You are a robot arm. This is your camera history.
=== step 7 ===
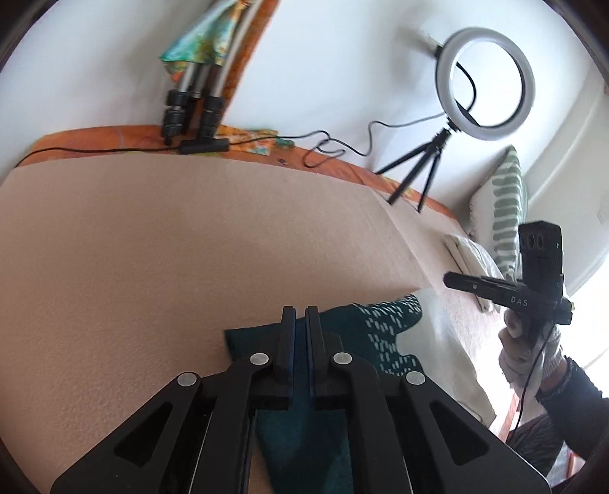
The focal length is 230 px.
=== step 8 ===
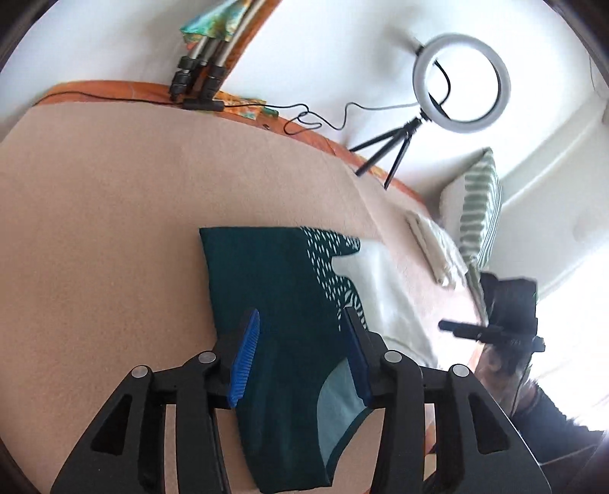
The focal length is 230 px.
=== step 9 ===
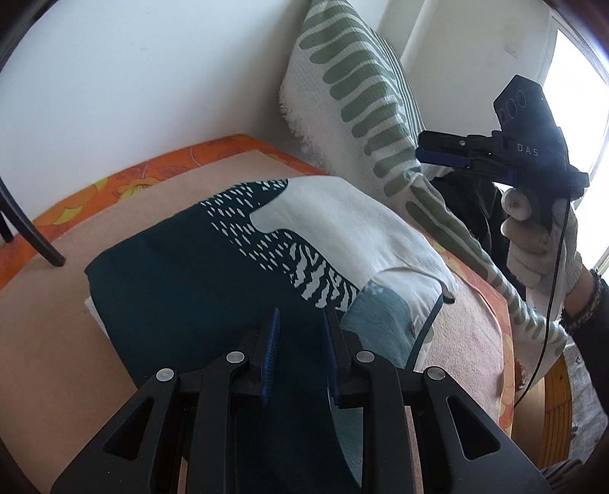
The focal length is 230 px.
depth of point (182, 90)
259 mm.
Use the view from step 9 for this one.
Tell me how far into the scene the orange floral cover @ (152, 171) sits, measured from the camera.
271 mm.
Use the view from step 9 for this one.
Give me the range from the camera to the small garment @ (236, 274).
160 mm.
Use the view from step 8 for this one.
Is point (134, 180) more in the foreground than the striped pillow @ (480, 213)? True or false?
True.
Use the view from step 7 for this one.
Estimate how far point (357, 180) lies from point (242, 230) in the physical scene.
288 mm.
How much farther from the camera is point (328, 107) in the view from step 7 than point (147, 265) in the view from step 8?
198 mm.
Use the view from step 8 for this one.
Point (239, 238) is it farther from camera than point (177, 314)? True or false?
True.
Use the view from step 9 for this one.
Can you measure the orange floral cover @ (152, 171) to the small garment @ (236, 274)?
238 mm.
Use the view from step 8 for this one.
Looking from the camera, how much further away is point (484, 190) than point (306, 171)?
360 mm.
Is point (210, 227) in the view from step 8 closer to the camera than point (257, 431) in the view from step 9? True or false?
False.
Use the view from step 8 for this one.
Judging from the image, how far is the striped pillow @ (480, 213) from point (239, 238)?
948 mm.
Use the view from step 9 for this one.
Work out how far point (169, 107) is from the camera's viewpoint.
261 mm.
